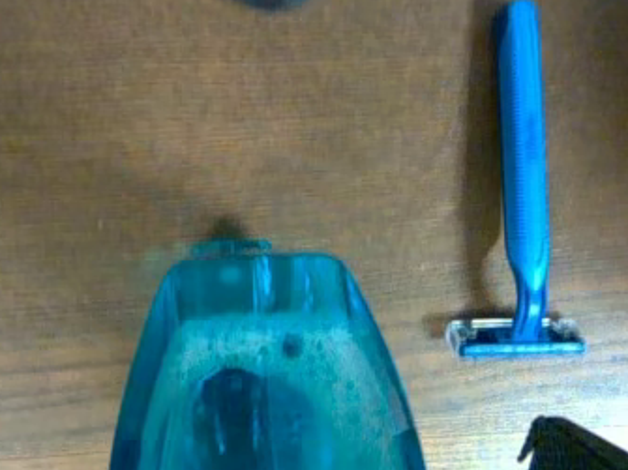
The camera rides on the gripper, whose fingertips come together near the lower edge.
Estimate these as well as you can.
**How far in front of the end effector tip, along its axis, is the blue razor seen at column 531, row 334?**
8.7 centimetres from the fingertips.

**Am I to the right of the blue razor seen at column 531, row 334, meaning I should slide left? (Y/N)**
N

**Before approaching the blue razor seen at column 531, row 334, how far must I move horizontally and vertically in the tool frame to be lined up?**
The gripper should go 9.1 centimetres to the right and 3.8 centimetres down.

